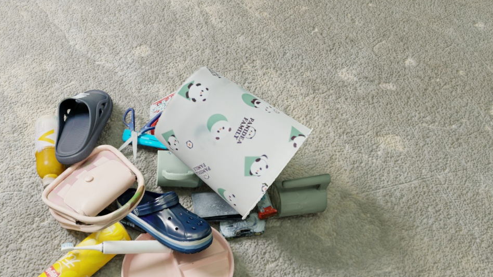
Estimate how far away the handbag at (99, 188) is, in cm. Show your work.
Endpoints: (58, 223), (132, 164)
True span: about 19.6 cm
Span in pixels = sqrt((132 - 58)^2 + (223 - 164)^2) = 95 px
Focal length: about 480 px
Depth = focal length * true span / span in pixels = 480 * 19.6 / 95 = 99.0 cm
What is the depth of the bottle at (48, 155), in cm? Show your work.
Endpoints: (42, 115), (52, 181)
True span: about 15.4 cm
Span in pixels = sqrt((52 - 42)^2 + (181 - 115)^2) = 67 px
Depth = focal length * true span / span in pixels = 480 * 15.4 / 67 = 110.3 cm
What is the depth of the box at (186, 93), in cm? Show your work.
Endpoints: (211, 70), (158, 123)
True span: about 18.1 cm
Span in pixels = sqrt((211 - 158)^2 + (123 - 70)^2) = 75 px
Depth = focal length * true span / span in pixels = 480 * 18.1 / 75 = 115.8 cm
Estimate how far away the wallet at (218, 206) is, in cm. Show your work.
Endpoints: (192, 194), (241, 218)
True span: about 12.2 cm
Span in pixels = sqrt((241 - 192)^2 + (218 - 194)^2) = 55 px
Depth = focal length * true span / span in pixels = 480 * 12.2 / 55 = 106.5 cm
